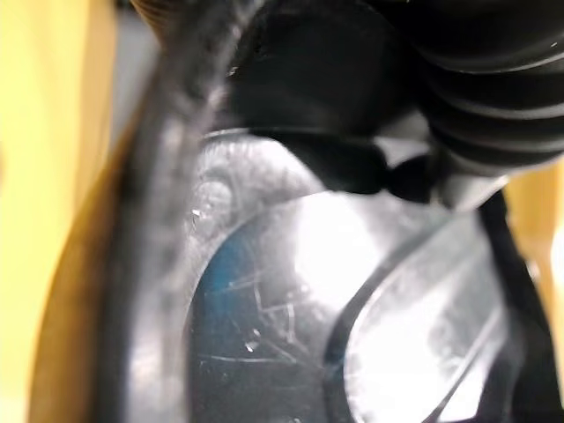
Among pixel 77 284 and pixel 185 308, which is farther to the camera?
pixel 185 308

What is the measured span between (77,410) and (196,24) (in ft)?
0.23

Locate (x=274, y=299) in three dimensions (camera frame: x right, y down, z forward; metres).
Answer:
(-0.004, 0.022, 0.072)

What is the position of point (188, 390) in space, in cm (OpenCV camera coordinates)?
(-2.4, 4.0, 6.2)

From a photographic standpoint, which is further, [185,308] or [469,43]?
[185,308]

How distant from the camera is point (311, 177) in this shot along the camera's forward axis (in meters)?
0.08

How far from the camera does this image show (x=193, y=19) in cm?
4.9

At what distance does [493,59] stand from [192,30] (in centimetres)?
5.0

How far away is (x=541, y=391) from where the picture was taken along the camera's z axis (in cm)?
11.3

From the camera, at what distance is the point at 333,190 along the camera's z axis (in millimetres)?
85

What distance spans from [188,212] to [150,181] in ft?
0.04

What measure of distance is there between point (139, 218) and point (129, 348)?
0.79 inches

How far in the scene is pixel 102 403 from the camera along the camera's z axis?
0.04 m

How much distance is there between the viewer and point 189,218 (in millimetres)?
61

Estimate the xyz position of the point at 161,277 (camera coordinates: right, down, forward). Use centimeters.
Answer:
(-2.3, 1.1, 4.8)

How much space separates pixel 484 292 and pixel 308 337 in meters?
0.09

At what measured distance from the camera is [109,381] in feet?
0.12

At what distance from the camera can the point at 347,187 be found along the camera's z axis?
0.09m

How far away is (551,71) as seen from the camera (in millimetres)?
51
